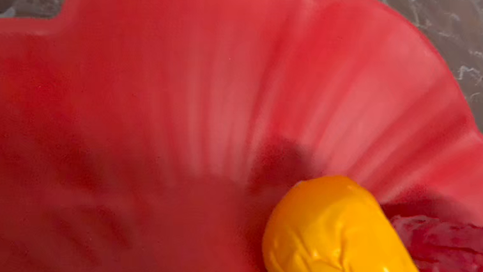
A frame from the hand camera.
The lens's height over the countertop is 14.1 cm.
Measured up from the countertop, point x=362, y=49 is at 4.4 cm.
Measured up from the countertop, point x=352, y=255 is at 4.2 cm.
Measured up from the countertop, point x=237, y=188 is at 0.0 cm.
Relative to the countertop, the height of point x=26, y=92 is 4.2 cm.
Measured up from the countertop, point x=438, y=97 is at 4.8 cm.
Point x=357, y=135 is 2.5 cm above the countertop.
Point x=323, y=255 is 3.7 cm above the countertop.
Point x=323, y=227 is 3.8 cm above the countertop.
